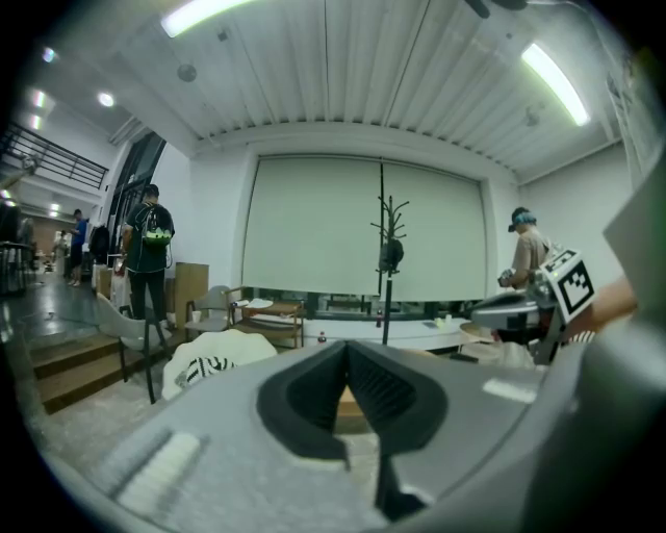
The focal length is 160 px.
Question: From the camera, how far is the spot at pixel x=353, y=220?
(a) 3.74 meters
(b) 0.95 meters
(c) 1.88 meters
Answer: c

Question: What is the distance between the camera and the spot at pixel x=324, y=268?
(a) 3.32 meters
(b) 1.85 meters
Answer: b

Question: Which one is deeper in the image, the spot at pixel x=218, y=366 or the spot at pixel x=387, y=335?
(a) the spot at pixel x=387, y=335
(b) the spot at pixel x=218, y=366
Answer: a

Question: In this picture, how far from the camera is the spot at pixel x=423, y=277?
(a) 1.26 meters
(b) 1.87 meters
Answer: b

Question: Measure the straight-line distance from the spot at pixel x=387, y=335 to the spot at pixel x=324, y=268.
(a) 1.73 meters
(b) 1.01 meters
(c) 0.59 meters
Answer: b

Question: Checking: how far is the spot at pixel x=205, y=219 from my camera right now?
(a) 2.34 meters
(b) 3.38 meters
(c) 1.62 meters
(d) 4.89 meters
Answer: c

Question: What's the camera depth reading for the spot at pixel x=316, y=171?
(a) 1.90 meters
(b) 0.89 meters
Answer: a

